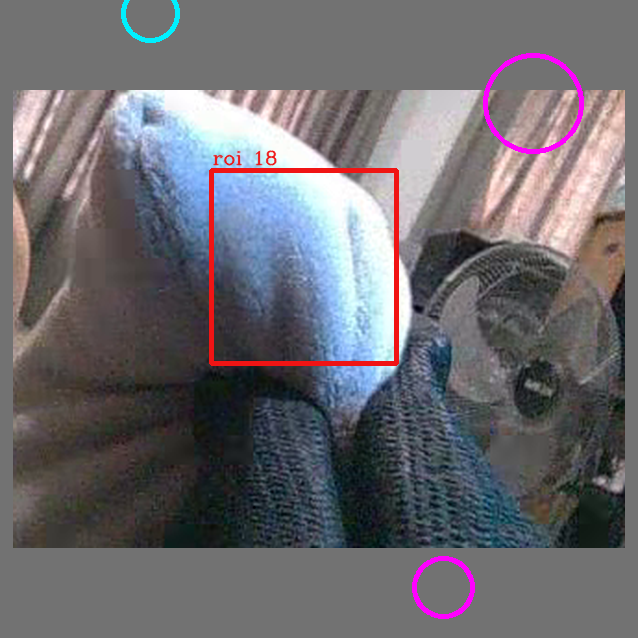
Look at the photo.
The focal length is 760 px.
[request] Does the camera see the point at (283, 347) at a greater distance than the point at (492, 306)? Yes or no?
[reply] no
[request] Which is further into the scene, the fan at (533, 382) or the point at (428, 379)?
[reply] the fan at (533, 382)
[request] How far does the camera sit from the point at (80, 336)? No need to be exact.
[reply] about 0.10 m
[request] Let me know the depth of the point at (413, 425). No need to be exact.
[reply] about 0.07 m
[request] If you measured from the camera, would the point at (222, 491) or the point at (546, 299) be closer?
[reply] the point at (222, 491)
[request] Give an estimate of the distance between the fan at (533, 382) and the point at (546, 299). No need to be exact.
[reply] about 0.14 m
